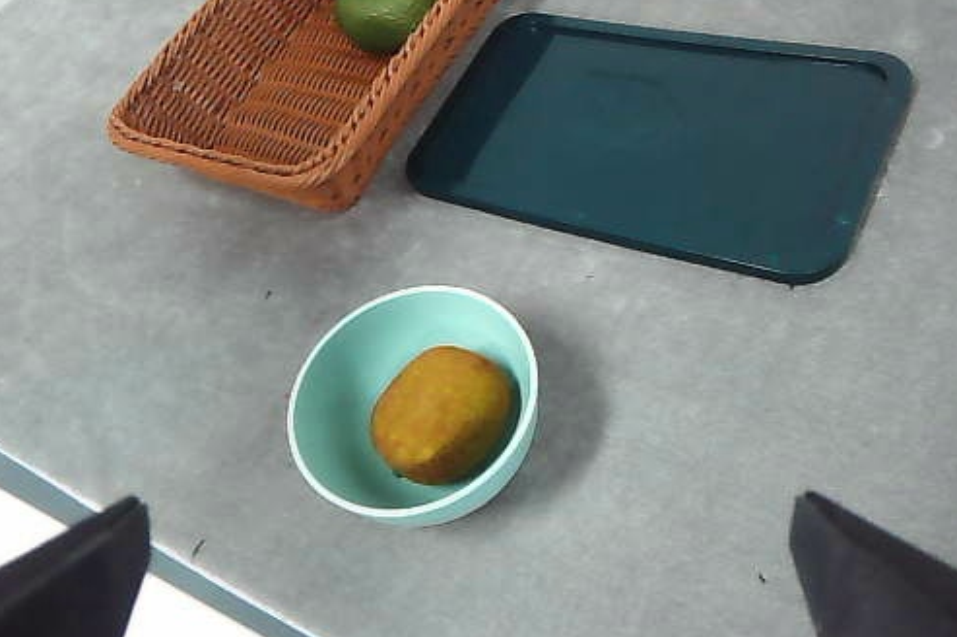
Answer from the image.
In order to be centred horizontally, the bowl at pixel (330, 453) would have to be shifted to the right.
From the camera's view, the golden fruit at pixel (441, 412) is located, with respect to the hand, on the left.
